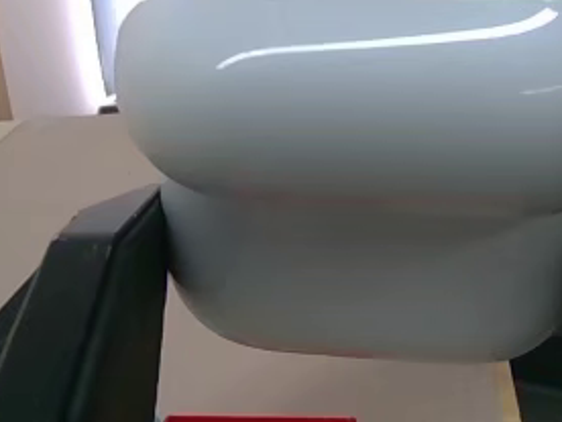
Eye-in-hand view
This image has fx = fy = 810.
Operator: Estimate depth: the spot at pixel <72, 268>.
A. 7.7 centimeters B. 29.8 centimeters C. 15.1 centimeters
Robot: A. 7.7 centimeters
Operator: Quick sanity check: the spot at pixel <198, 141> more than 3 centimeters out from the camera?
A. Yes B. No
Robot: A. Yes
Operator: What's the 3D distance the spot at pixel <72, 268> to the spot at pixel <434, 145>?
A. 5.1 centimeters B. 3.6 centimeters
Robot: B. 3.6 centimeters
